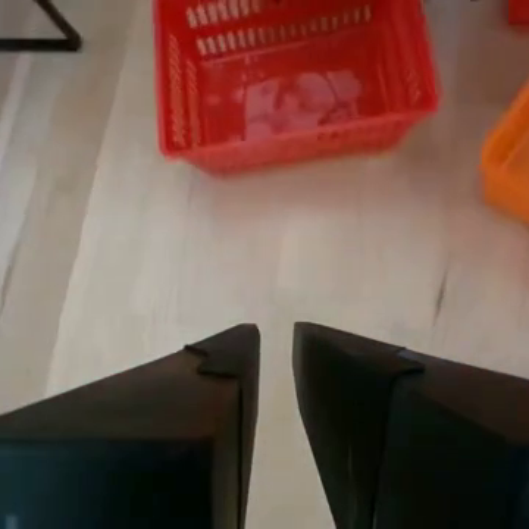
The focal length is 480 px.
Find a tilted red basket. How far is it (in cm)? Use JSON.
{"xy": [290, 74], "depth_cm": 33.3}
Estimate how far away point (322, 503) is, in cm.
27.6
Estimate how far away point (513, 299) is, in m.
0.286
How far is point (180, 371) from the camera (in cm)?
6.5
